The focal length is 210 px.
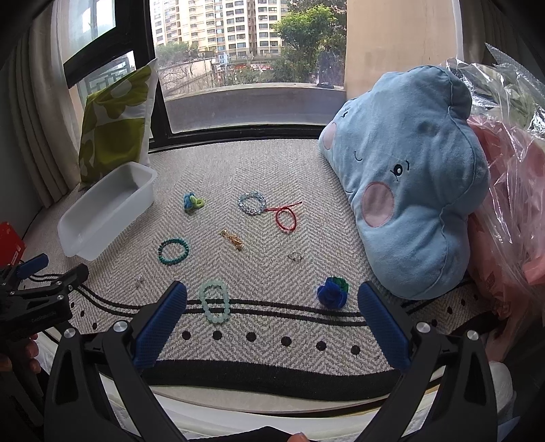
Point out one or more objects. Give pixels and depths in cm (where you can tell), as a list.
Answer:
- empty white plastic bin (105, 209): 44.5 cm
- silver-blue bracelet (251, 203)
- pale green bead bracelet (214, 301)
- gold chain (233, 240)
- red cord (285, 218)
- blue-green knot (192, 200): 41.2 cm

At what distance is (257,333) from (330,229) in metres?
0.225

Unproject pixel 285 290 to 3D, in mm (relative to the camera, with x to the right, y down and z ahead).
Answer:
(23, 96, 301)

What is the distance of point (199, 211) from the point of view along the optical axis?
0.422 m

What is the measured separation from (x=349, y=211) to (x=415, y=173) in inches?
7.71

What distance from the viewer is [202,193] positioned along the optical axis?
1.521ft

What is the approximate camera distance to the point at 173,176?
0.523 m

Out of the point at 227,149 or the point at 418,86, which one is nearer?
the point at 418,86

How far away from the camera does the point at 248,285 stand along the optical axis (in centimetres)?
30.9

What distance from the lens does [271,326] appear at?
0.867 ft

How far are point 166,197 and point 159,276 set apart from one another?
0.728 ft

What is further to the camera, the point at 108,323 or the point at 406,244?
the point at 108,323

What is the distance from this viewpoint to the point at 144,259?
1.120ft

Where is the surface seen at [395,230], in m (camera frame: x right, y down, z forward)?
(0.173, 0.006, 0.250)

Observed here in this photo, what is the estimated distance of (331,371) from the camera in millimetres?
215

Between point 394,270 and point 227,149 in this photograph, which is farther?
point 227,149

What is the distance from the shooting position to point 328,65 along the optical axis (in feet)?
1.707

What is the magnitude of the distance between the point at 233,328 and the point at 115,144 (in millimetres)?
586
